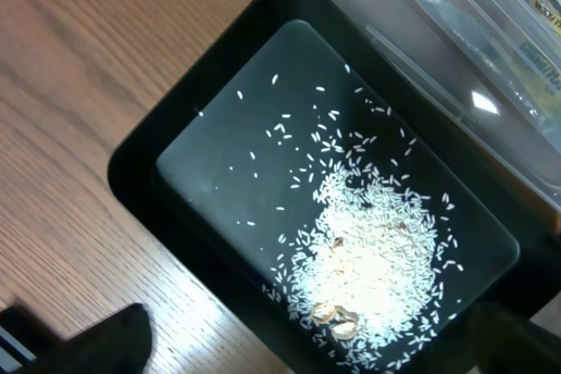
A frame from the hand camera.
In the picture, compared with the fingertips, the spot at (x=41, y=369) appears lower.
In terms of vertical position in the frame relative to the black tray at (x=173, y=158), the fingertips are further down.
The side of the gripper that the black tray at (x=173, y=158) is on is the left.
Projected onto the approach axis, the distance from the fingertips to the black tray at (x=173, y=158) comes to 0.183 m.
